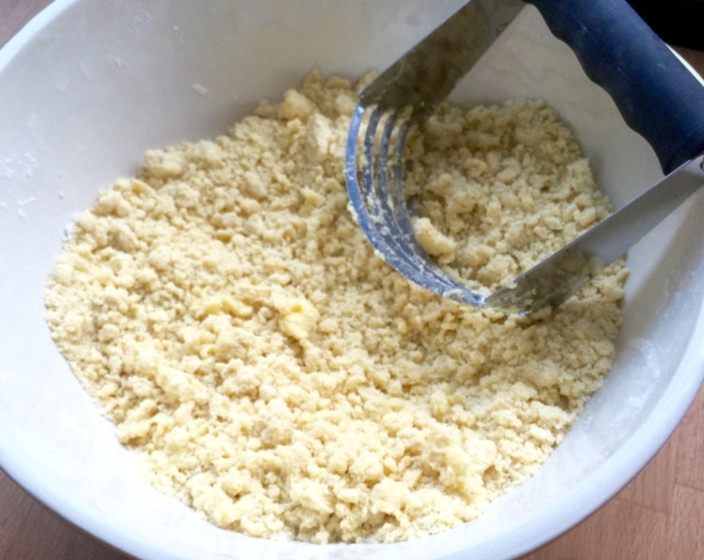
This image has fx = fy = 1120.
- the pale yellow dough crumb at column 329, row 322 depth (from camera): 40.3 cm.
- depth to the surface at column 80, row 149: 41.7 cm.
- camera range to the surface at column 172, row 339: 40.4 cm.
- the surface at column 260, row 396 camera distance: 38.7 cm.
